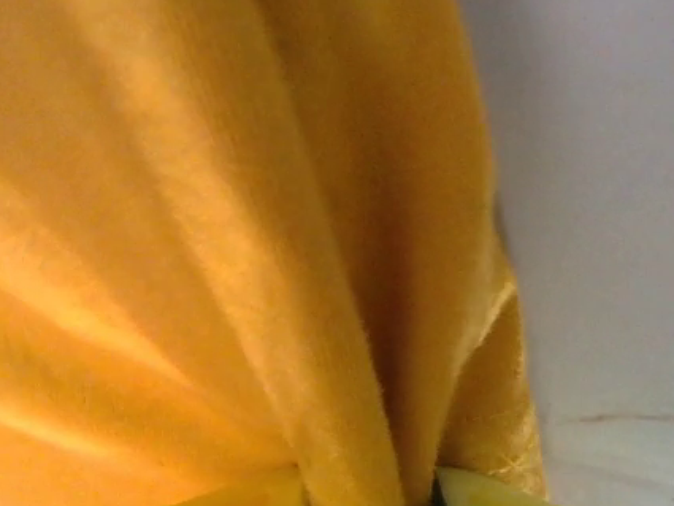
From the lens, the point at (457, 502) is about 7.6cm away.
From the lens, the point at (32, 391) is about 11.9cm away.
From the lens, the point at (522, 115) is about 7.2cm away.
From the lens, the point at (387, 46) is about 7.5cm away.
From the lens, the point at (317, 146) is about 8.2cm away.
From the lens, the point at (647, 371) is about 7.9cm away.
